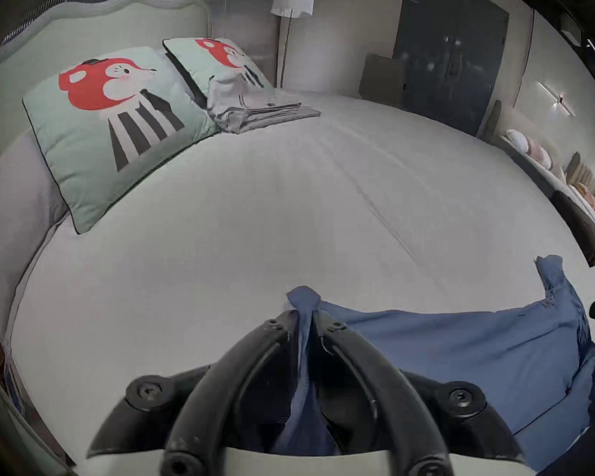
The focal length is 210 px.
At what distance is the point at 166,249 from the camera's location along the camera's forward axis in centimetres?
22.8

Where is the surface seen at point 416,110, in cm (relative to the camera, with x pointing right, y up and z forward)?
(148.6, 159.9, 196.2)

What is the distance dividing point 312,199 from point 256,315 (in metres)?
0.18

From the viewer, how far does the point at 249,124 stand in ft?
1.57

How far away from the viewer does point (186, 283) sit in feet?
0.66

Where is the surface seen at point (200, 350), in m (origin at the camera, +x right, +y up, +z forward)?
(-0.090, -0.103, 0.159)

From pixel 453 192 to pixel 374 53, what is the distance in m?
1.73

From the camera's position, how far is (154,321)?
6.67 inches

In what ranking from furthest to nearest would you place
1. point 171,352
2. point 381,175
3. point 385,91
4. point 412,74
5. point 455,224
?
1. point 412,74
2. point 385,91
3. point 381,175
4. point 455,224
5. point 171,352

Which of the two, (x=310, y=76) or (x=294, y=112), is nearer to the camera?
(x=294, y=112)

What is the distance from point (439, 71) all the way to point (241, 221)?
2878 millimetres

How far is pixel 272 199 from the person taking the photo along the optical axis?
11.63 inches

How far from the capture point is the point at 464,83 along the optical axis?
4.780 feet

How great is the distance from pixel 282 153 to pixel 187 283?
302 millimetres

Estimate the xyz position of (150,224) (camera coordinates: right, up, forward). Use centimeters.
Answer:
(-21.5, 1.7, 25.3)

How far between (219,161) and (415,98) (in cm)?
268.0

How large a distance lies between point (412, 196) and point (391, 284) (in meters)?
0.20

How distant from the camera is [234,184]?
1.039 ft

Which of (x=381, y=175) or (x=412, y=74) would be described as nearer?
(x=381, y=175)

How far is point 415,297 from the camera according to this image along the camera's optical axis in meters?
0.20

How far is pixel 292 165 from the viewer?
0.36 m

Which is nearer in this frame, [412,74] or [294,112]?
[294,112]

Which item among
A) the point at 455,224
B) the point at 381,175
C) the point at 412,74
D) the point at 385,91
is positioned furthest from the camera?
the point at 412,74
